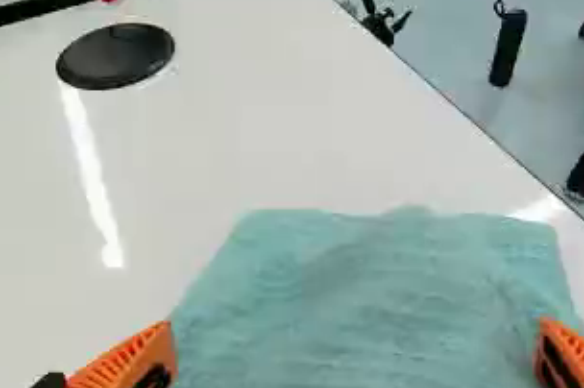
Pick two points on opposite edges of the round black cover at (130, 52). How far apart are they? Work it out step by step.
Actual span ≈ 9.1 cm
Endpoints: (56, 71), (173, 42)
Span in the image = √((173 − 56)² + (71 − 42)²) = 121 px
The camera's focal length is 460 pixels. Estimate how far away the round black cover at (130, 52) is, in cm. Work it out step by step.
Depth = focal length × actual span / span in the image = 460 × 9.1 / 121 = 34.6 cm
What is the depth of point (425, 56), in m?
1.691
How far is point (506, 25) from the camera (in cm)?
142.6
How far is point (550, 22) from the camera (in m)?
1.823
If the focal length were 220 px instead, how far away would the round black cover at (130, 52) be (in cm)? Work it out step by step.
Depth = focal length × actual span / span in the image = 220 × 9.1 / 121 = 16.5 cm
